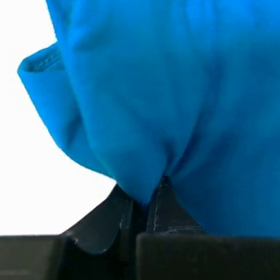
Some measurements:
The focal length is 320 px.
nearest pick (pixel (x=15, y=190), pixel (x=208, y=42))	Pixel (x=208, y=42)
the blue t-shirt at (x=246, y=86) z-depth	13.2 cm
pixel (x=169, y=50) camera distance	12.4 cm
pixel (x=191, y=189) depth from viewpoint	14.1 cm
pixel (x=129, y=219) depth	9.2 cm
